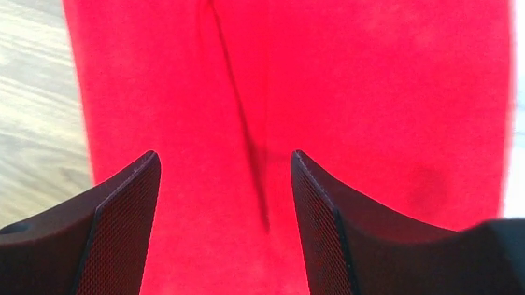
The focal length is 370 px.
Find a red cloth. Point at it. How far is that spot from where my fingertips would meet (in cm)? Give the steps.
Where the fingertips would meet: at (222, 159), depth ≈ 14.9 cm
Red cloth: at (252, 24), depth ≈ 20.1 cm
Ahead = object depth - fingertip depth = 20.1 - 14.9 = 5.2 cm
Right of the fingertips ≈ 1.4 cm
Down from the fingertips ≈ -6.7 cm
Distance = √(ahead² + right² + down²) = √(5.2² + 1.4² + (-6.7)²) = 8.6 cm
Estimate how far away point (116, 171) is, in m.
0.249
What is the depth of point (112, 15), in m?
0.230
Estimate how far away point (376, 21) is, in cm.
17.7
